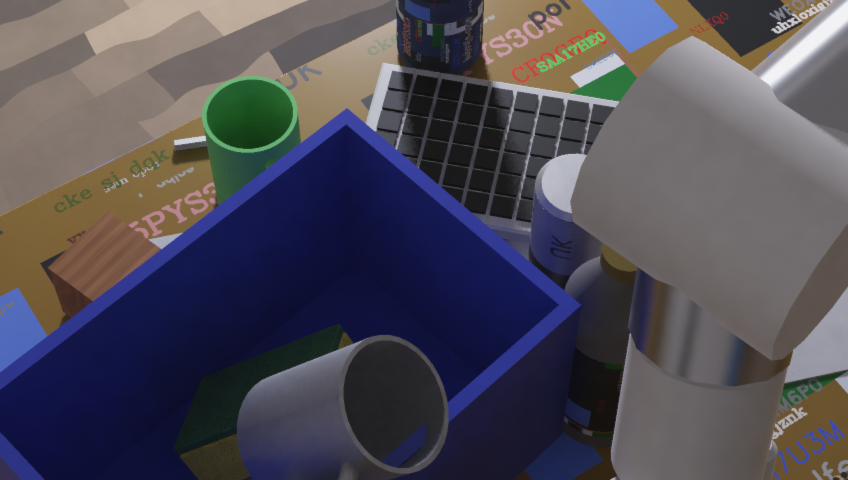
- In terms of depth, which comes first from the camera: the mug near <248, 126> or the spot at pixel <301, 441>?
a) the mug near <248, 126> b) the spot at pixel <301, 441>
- b) the spot at pixel <301, 441>
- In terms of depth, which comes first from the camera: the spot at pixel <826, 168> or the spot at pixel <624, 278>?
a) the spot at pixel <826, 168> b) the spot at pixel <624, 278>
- a) the spot at pixel <826, 168>
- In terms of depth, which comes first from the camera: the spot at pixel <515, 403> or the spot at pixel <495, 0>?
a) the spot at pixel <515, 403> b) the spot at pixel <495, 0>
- a) the spot at pixel <515, 403>
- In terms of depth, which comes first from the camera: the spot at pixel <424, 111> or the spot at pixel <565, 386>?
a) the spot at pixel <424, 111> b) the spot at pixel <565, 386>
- b) the spot at pixel <565, 386>
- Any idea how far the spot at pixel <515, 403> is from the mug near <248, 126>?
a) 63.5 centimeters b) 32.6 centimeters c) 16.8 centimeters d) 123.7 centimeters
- b) 32.6 centimeters
